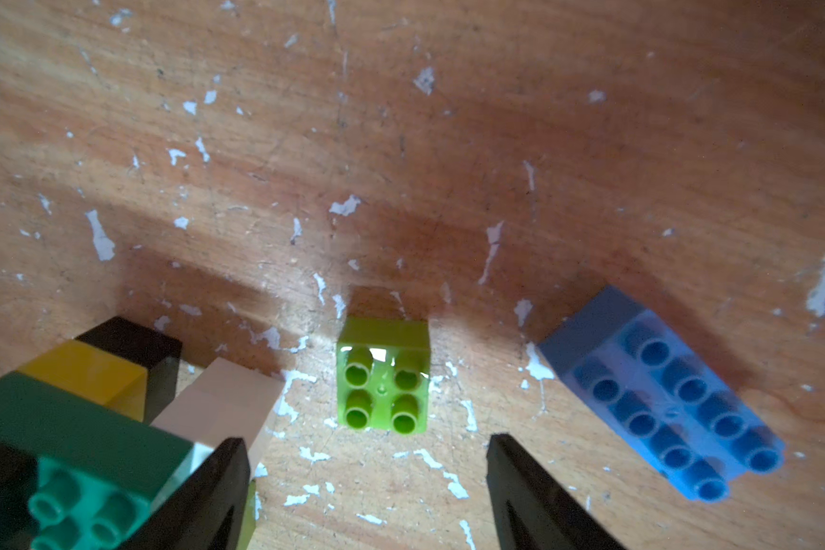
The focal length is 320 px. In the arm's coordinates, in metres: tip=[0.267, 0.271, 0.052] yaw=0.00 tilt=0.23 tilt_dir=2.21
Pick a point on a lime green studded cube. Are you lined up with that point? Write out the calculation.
Lime green studded cube: pixel (381, 348)
Going straight down, the gripper lands at: (375, 414)
Gap right in the image ≈ 0.001 m
Gap up in the image ≈ 0.022 m
Image right, in the arm's axes = (cos(yaw), sin(yaw)) = (cos(0.00), sin(0.00)) = (1.000, 0.000)
Image up, in the arm's axes = (-sin(yaw), cos(yaw)) = (0.000, 1.000)
Move = gap right · image right + gap up · image up = 0.001 · (1.000, 0.000) + 0.022 · (0.000, 1.000) = (0.001, 0.022) m
New position = tip + move = (0.267, 0.271) + (0.001, 0.022) = (0.268, 0.293) m
Distance to move = √(0.001² + 0.022²) = 0.022 m
Lined up (within 0.02 m)? 0.022 ≥ 0.02, so no
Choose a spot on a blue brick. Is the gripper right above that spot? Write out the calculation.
Blue brick: pixel (616, 354)
Going straight down, the gripper lands at: (375, 414)
Gap right in the image ≈ 0.073 m
Gap up in the image ≈ 0.025 m
Image right, in the arm's axes = (cos(yaw), sin(yaw)) = (cos(0.00), sin(0.00)) = (1.000, 0.000)
Image up, in the arm's axes = (-sin(yaw), cos(yaw)) = (0.000, 1.000)
Move = gap right · image right + gap up · image up = 0.073 · (1.000, 0.000) + 0.025 · (0.000, 1.000) = (0.073, 0.025) m
New position = tip + move = (0.267, 0.271) + (0.073, 0.025) = (0.340, 0.296) m
Distance to move = √(0.073² + 0.025²) = 0.077 m
Lined up (within 0.02 m)? 0.077 ≥ 0.02, so no
